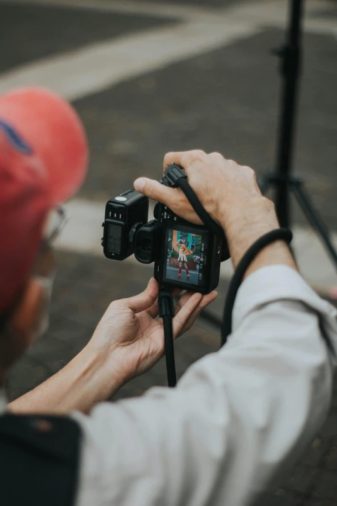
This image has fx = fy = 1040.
longest dimension the camera lcd screen at pixel (186, 255)
Give it in cm. A rough figure will do. Tell me briefly. Maybe 7 cm.
How far does the camera at pixel (161, 243) extend at its longest? Give it in cm. A rough figure will do. Tell me briefly. 17 cm, roughly.
I'd like the distance from the camera to the camera at pixel (161, 243). Give it in cm. A rough figure will do. Tell me briefly. Estimated at 134 cm.
